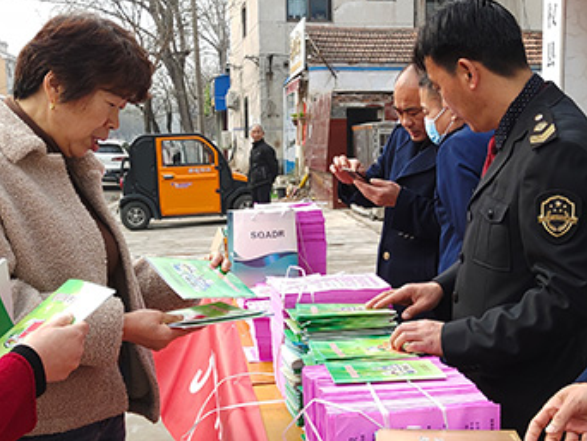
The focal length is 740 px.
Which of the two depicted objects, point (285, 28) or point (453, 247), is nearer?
point (453, 247)

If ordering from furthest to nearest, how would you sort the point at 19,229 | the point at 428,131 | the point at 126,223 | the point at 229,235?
the point at 126,223, the point at 428,131, the point at 229,235, the point at 19,229

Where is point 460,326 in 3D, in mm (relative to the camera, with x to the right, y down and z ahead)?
(382, 242, 1662)

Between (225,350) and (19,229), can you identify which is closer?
(19,229)

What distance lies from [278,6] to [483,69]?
730 inches

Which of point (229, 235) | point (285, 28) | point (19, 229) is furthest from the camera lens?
point (285, 28)

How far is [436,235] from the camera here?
3338mm

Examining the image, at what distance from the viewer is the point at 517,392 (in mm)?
1841

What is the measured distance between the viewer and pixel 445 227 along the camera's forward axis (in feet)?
9.89

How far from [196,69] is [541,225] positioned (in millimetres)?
13158

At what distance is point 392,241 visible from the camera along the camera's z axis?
3530 millimetres

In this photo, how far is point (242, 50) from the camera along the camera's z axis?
2253 centimetres

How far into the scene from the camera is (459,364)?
5.63 ft

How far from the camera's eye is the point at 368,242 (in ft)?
34.1

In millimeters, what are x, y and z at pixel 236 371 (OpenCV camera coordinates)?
(-188, 500, 2446)

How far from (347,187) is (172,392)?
1.67m

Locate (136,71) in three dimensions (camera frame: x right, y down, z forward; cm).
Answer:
(-37, -35, 176)

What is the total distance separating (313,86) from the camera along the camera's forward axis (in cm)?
1727

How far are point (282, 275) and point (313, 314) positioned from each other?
2.39 ft

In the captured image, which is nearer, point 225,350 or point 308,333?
point 308,333

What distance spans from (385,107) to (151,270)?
50.3 ft

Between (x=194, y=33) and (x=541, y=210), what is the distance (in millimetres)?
12324

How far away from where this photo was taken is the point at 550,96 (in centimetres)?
187
